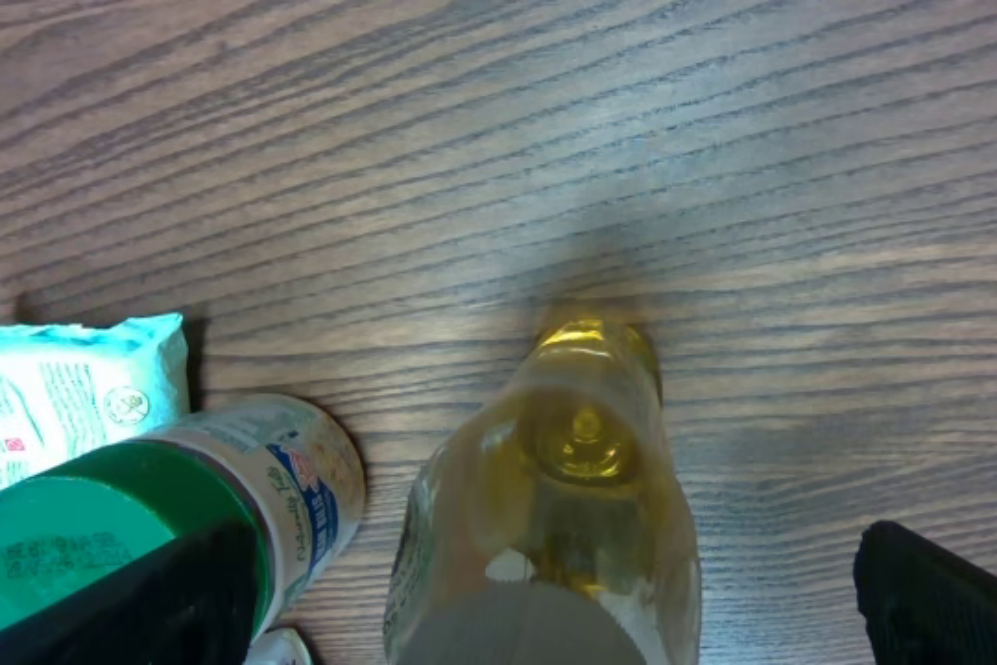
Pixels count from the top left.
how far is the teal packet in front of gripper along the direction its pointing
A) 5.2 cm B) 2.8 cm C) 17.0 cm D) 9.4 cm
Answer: D)
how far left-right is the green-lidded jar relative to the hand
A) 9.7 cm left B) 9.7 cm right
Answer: A)
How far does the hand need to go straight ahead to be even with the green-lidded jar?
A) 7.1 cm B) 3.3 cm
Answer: B)
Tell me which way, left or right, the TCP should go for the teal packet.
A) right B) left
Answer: B)
